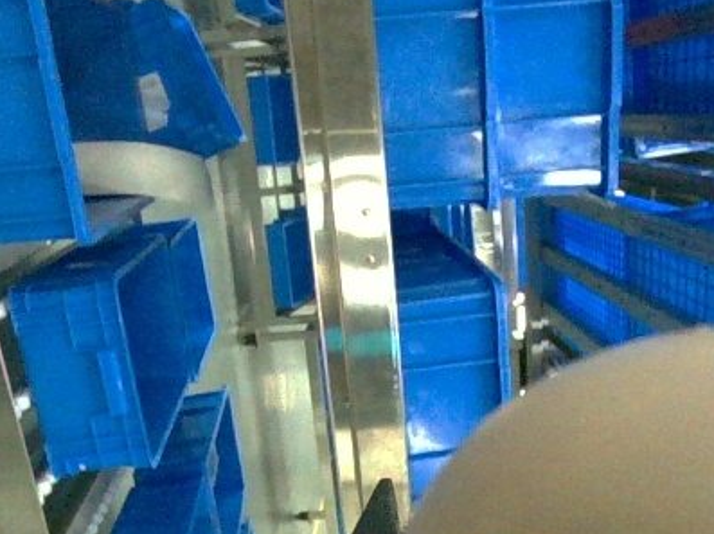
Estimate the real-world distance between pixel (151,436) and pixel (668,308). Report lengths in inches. 36.4
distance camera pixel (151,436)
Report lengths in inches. 49.1
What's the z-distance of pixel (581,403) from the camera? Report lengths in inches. 2.7
